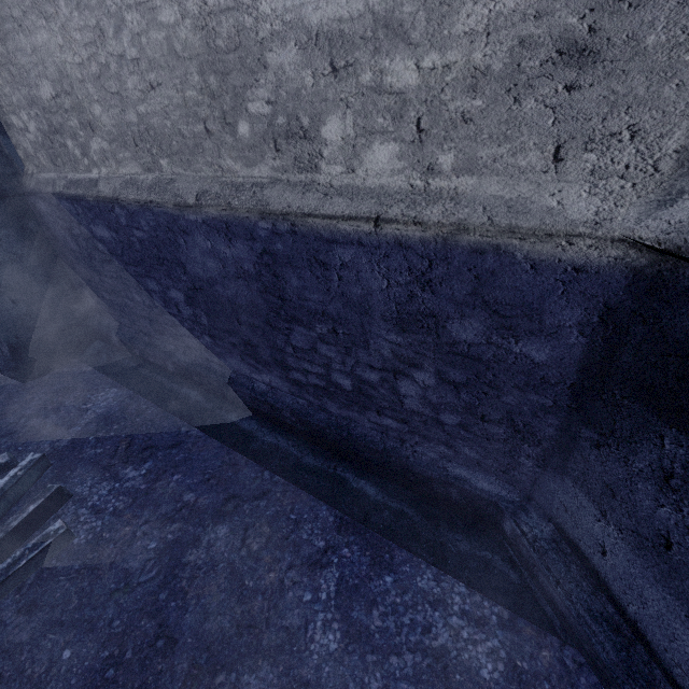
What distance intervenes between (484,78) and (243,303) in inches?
90.2

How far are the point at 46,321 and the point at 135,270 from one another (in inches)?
91.6

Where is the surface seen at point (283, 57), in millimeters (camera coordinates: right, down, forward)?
(-339, -1597, 1918)

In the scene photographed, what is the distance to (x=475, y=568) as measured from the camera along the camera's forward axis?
2594mm

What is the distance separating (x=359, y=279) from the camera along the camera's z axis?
221 centimetres

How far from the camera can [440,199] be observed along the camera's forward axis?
5.94ft

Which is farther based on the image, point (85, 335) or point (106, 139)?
point (85, 335)

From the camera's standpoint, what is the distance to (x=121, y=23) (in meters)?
2.40

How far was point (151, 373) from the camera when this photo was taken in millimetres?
4746

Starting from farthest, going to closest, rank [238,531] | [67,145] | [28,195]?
1. [28,195]
2. [67,145]
3. [238,531]

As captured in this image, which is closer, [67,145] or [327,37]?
[327,37]

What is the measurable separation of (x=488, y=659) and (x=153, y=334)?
472 cm

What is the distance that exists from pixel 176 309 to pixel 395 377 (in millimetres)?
2652

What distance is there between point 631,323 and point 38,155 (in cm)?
587

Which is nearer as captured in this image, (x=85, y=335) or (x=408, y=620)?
(x=408, y=620)

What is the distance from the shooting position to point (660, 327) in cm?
140

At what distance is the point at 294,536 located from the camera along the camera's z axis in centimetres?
291

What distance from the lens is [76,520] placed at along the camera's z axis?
3141 millimetres

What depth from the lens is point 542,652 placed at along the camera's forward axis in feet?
7.25

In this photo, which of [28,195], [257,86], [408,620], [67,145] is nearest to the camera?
[257,86]

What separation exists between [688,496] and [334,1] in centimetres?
271

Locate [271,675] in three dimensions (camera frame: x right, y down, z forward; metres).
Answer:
(-0.46, 2.11, 2.20)

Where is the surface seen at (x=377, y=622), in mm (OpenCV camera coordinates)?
(228, 1931, 2391)
